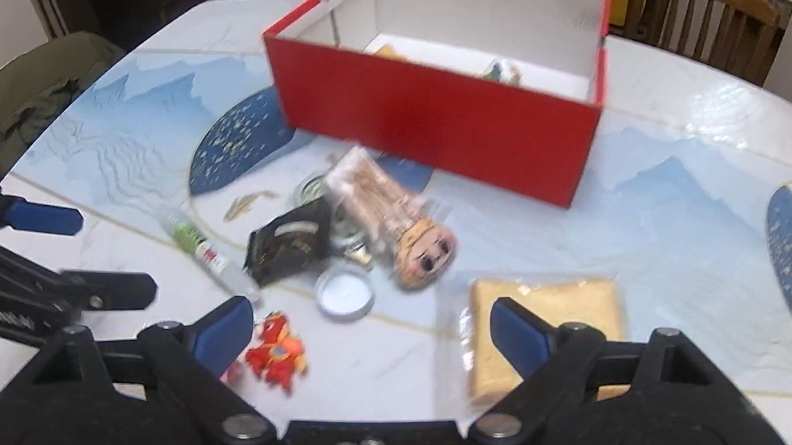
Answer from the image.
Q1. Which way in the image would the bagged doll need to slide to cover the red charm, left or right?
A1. left

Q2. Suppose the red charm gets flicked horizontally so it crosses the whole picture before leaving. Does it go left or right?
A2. right

